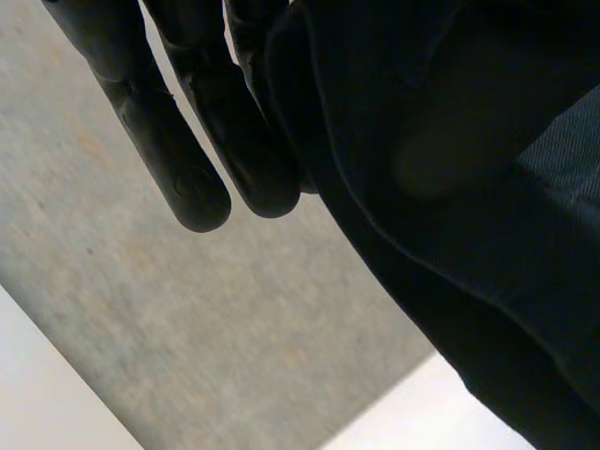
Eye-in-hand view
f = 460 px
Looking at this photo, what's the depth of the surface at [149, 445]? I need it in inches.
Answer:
about 27.9 inches
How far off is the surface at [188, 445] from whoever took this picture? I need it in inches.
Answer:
about 28.2 inches
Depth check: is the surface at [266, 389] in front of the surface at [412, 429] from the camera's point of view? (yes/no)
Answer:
no
